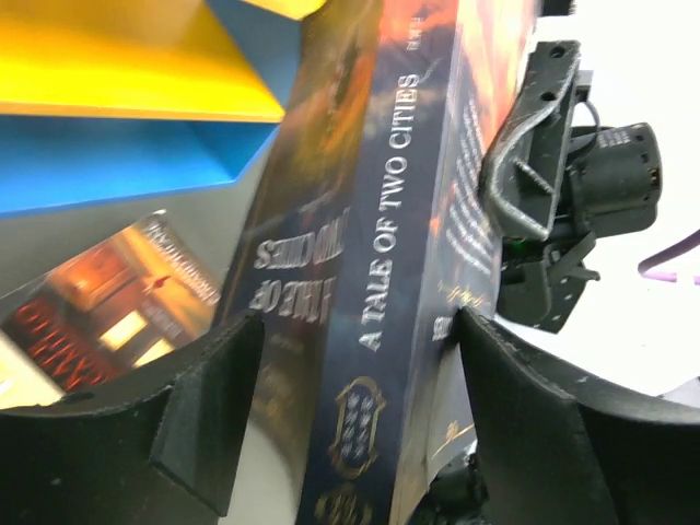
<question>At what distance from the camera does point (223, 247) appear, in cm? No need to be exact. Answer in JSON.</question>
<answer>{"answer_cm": 54}</answer>
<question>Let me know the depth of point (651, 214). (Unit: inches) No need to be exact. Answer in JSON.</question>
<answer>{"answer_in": 11}</answer>
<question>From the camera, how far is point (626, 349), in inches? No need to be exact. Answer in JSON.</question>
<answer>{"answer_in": 27}</answer>
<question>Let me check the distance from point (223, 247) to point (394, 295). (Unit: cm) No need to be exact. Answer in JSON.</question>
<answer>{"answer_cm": 47}</answer>
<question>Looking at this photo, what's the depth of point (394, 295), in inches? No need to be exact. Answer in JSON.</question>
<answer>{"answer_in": 4}</answer>
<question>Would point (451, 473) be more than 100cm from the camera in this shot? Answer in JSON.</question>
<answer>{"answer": false}</answer>
